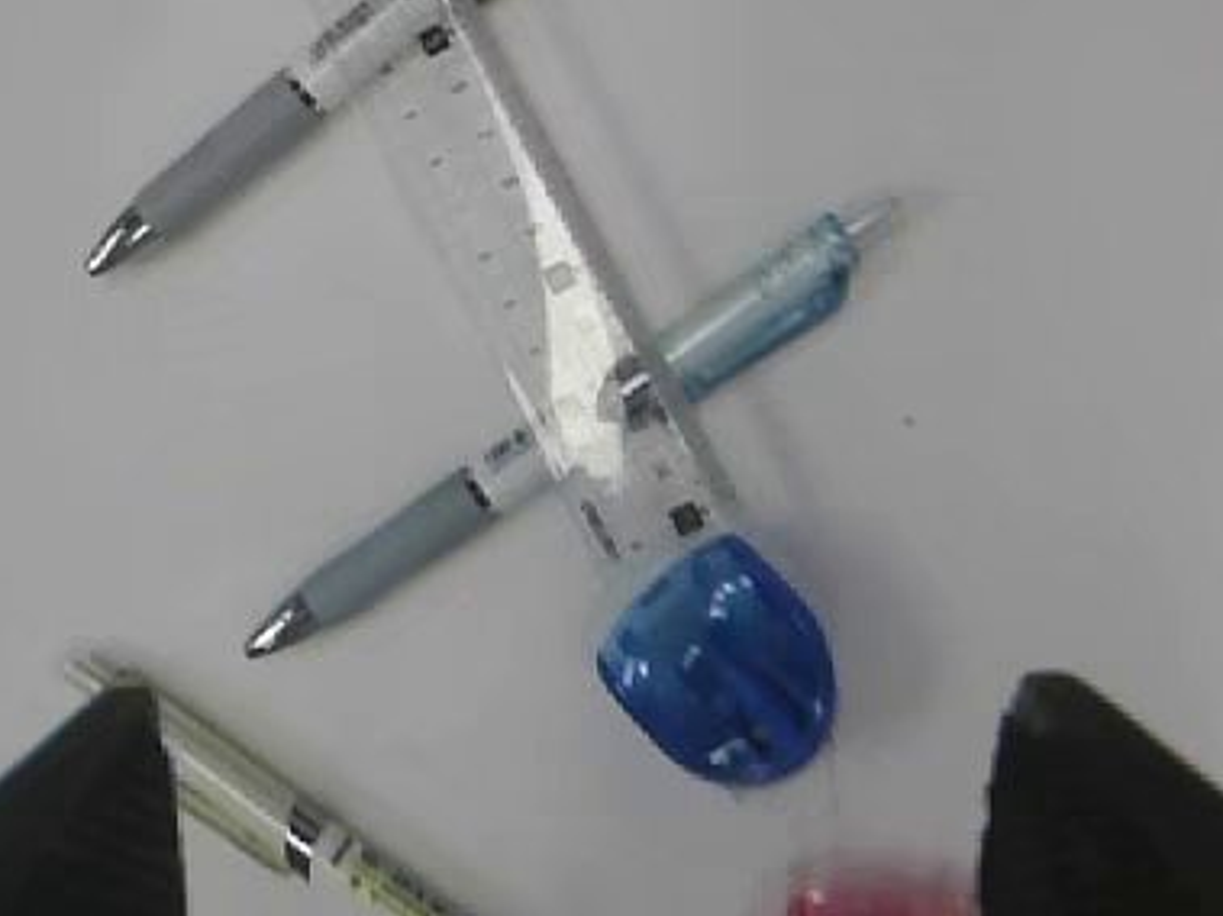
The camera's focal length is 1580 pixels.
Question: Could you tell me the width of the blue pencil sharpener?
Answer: 1.6 inches.

